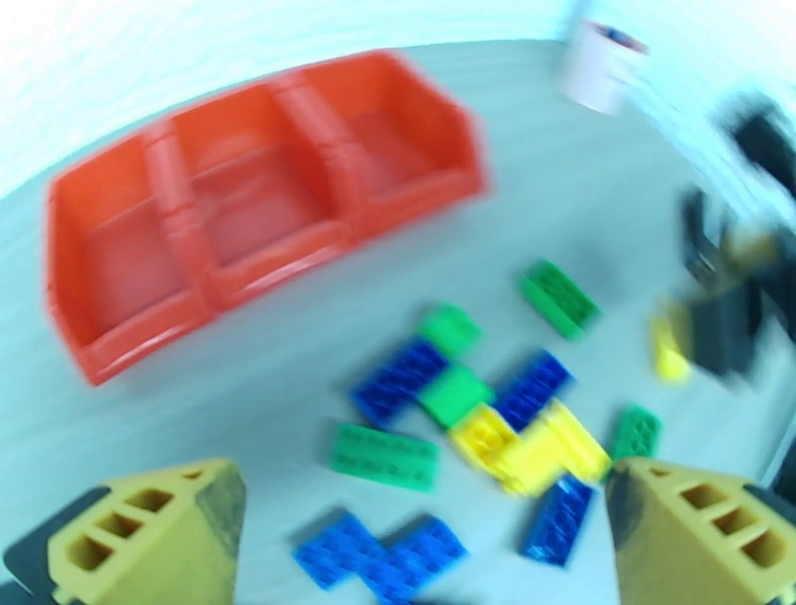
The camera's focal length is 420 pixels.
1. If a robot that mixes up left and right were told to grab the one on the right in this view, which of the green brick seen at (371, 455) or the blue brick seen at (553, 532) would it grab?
The green brick.
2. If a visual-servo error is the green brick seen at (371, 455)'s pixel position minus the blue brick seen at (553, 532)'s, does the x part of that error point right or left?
Left.
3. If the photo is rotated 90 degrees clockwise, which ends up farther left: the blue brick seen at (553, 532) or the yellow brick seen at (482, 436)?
The blue brick.
